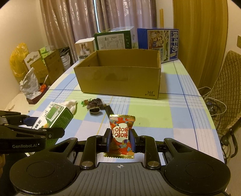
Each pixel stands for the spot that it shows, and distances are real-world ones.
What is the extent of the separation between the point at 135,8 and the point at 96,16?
21.28 inches

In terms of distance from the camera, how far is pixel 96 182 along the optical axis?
0.142ft

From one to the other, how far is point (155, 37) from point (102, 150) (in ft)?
2.062

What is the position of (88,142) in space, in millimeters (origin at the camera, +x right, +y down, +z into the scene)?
(-26, 30, 85)

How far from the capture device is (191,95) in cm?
41.3

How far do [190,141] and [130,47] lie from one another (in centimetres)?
51.8

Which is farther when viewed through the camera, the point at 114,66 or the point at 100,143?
the point at 114,66

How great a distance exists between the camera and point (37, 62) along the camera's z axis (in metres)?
1.011

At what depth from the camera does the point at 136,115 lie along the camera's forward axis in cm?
37.3

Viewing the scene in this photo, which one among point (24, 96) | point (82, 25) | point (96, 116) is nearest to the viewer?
point (96, 116)

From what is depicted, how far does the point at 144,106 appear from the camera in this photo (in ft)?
1.304

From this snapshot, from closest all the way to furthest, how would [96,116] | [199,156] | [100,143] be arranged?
[199,156] → [100,143] → [96,116]

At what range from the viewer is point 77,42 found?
0.603 meters

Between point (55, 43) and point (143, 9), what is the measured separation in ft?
5.264

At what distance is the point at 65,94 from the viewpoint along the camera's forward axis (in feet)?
1.691

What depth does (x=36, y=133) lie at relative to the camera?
114mm

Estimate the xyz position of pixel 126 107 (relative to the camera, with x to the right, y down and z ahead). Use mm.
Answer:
(21, 12, 404)

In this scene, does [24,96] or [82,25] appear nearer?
[24,96]

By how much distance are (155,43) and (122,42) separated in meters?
0.185

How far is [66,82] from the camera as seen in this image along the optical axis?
0.609m

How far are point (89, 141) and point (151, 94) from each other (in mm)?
359

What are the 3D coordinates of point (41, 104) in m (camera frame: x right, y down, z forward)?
(-0.406, 0.000, 0.476)
